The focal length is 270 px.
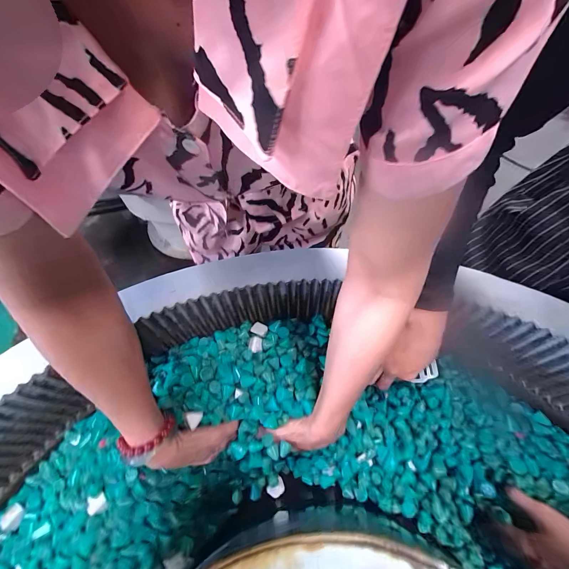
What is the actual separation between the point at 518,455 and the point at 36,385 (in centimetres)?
62.6

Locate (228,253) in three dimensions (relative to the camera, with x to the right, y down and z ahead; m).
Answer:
(-0.118, -0.066, 0.577)

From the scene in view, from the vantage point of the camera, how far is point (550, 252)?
1.133 ft

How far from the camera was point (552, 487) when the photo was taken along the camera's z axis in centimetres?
34.7

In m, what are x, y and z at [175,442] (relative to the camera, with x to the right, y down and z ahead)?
(-0.126, 0.182, 0.315)

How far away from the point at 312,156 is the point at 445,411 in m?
0.432

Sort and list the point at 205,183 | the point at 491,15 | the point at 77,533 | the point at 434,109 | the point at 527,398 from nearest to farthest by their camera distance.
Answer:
1. the point at 491,15
2. the point at 434,109
3. the point at 205,183
4. the point at 77,533
5. the point at 527,398

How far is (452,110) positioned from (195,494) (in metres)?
0.545

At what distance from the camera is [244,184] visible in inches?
10.84

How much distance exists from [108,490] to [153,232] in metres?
1.200

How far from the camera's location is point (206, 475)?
456 mm

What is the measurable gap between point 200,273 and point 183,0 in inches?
11.05

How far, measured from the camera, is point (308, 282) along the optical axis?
0.384 m

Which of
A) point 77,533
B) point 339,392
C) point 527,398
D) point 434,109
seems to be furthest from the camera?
point 527,398

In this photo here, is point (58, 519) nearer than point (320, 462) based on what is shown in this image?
Yes

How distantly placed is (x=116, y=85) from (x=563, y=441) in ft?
2.042

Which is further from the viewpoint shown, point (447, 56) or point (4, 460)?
point (4, 460)

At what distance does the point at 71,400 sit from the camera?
1.227 ft

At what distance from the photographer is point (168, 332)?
1.335 feet

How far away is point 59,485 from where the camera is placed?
1.199 ft

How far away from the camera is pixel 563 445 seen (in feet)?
1.240

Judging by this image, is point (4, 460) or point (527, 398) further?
point (527, 398)

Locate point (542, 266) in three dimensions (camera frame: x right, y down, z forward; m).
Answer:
(0.337, -0.024, 0.356)
